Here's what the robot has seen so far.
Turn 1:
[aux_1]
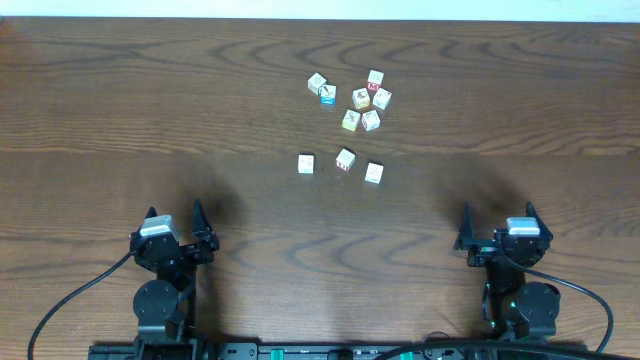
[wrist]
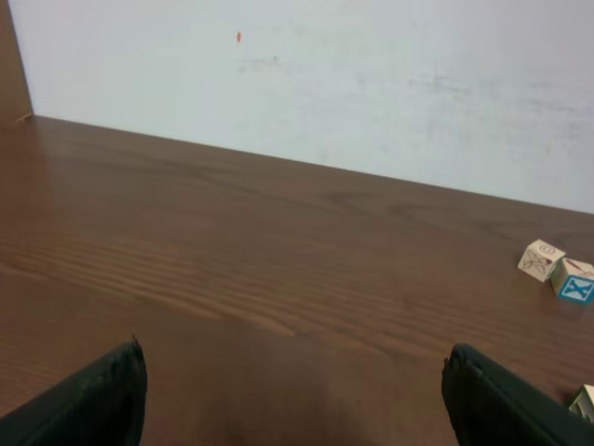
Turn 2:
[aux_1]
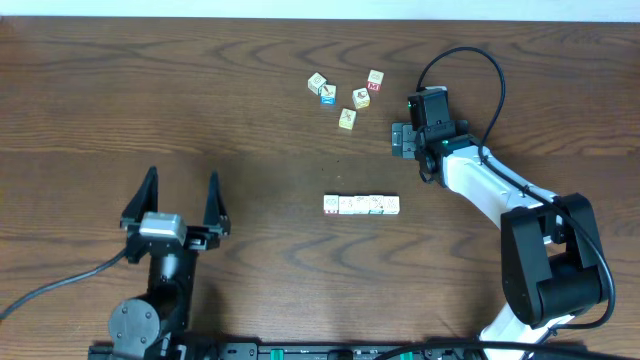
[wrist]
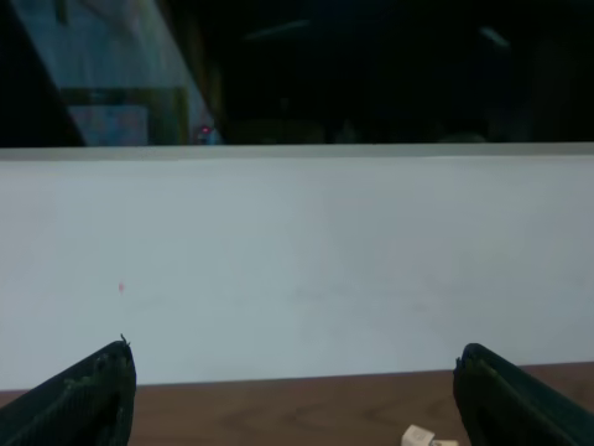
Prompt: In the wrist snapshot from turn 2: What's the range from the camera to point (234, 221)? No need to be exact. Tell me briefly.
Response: Approximately 61 cm.

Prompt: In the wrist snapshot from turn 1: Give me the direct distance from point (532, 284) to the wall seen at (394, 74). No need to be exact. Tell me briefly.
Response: Approximately 31 cm.

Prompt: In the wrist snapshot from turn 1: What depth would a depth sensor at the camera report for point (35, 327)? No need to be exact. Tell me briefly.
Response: I'd say 30 cm.

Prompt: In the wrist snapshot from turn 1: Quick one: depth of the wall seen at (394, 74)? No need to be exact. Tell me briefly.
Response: Close to 54 cm.

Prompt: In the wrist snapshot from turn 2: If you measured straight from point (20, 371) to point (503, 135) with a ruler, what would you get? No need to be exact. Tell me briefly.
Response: 88 cm

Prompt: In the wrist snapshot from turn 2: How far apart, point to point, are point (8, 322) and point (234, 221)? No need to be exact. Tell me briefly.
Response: About 39 cm.

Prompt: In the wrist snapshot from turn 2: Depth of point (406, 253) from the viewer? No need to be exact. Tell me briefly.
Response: Close to 64 cm.

